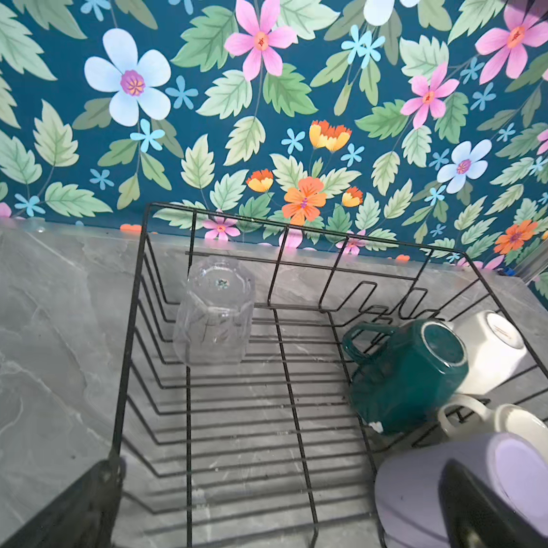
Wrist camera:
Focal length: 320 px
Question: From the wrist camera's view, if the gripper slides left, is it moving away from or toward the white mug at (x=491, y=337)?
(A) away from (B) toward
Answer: A

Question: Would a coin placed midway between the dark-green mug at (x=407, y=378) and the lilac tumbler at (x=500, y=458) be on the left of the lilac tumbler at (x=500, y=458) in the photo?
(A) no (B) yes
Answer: B

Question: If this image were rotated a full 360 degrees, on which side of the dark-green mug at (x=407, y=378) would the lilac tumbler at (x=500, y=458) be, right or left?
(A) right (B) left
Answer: A

